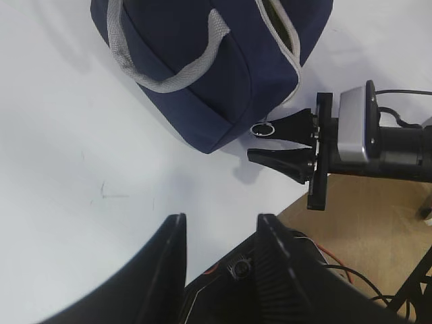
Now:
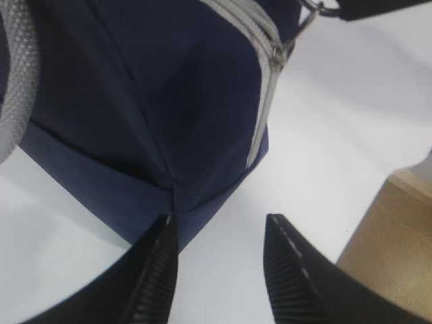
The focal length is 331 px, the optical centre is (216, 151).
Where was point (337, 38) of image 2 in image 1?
[359, 39]
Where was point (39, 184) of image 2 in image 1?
[123, 104]
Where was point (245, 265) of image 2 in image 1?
[240, 187]
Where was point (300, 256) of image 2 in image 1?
on the gripper
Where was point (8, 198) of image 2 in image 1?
[103, 108]
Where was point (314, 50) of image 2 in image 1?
[337, 46]
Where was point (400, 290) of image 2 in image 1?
[361, 246]
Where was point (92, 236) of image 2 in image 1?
[151, 145]
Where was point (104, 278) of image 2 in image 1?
on the gripper
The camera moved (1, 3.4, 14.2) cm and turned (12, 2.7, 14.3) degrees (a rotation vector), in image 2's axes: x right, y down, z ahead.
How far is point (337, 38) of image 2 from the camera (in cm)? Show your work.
In image 1: (359, 39)
Lens distortion: small
With the camera's turn undone = (359, 39) rotated by (-12, -2.7, -14.3) degrees = (312, 86)
Disparity in y = 86 − 38 = 48 px
Pixels from centre = 86 − 151 = -65 px
Depth = (focal length × move down − pixels from centre × move ahead) ÷ disparity = (331 × 3.4 − (-65) × 14.2) ÷ 48 = (1125.4 − (-923)) ÷ 48 = 2048.4 ÷ 48 = 42.7 cm
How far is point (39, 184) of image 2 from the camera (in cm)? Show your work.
In image 1: (123, 104)
Lens distortion: small
With the camera's turn undone = (123, 104) rotated by (-12, -2.7, -14.3) degrees = (106, 200)
Disparity in x = 106 − 39 = 67 px
Pixels from centre = 106 − 216 = -110 px
Depth = (focal length × move right − pixels from centre × move ahead) ÷ disparity = (331 × 1 − (-110) × 14.2) ÷ 67 = (331 − (-1562)) ÷ 67 = 1893 ÷ 67 = 28.3 cm
